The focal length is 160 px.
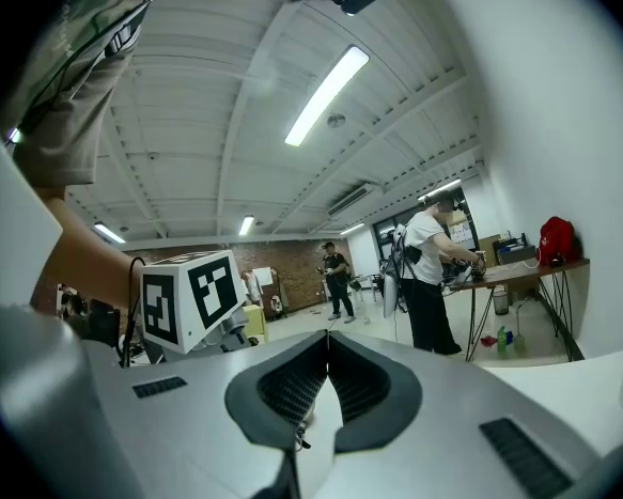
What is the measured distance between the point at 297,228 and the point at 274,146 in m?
3.341

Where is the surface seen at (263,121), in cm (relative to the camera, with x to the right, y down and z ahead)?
(-61.9, -156.6, 167.0)

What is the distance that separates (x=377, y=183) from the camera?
3583mm

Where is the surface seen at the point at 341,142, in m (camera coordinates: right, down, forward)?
(0.436, -1.670, 2.227)

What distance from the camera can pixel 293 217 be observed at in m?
4.631

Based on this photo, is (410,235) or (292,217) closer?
(410,235)

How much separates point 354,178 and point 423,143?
5.157 ft

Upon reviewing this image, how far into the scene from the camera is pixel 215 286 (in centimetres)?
13.1

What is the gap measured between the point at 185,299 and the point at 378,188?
4060mm

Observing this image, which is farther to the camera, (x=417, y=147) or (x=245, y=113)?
(x=417, y=147)

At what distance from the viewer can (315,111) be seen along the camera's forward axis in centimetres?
126.6

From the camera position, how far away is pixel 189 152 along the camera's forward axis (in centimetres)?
181.1

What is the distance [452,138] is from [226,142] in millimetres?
3727

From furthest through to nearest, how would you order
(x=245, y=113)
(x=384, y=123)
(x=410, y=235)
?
(x=384, y=123)
(x=245, y=113)
(x=410, y=235)

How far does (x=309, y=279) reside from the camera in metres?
5.374

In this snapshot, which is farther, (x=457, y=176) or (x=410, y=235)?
(x=457, y=176)

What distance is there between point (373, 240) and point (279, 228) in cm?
287.4

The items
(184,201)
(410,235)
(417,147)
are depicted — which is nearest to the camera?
(410,235)

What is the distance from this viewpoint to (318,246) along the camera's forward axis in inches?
229.54

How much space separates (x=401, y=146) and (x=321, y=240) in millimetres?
4058

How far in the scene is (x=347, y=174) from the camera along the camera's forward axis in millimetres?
3109

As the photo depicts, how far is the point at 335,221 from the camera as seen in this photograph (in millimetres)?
5139

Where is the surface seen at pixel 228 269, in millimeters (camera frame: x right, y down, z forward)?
(-82, 20, 151)
